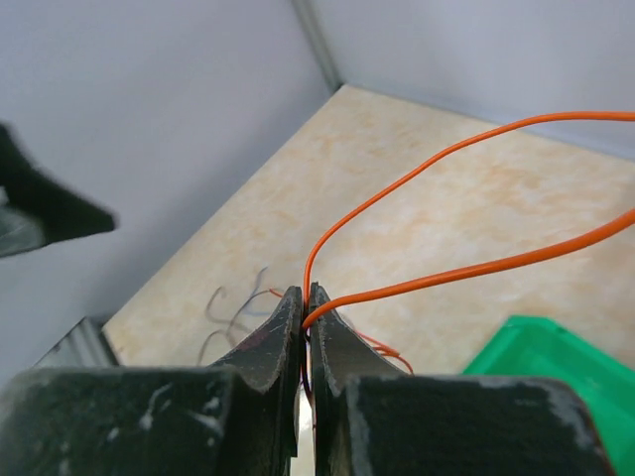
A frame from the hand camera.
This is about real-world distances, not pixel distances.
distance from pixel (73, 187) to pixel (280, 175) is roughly 36.0 cm
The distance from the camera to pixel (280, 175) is 77.0 cm.
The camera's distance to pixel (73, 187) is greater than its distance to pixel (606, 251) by 18.7 cm.
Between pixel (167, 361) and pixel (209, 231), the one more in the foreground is pixel (167, 361).
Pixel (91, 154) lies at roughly 64.2 cm from the camera.
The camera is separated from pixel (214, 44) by 69.0 cm.
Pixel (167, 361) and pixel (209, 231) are 25.4 cm apart.
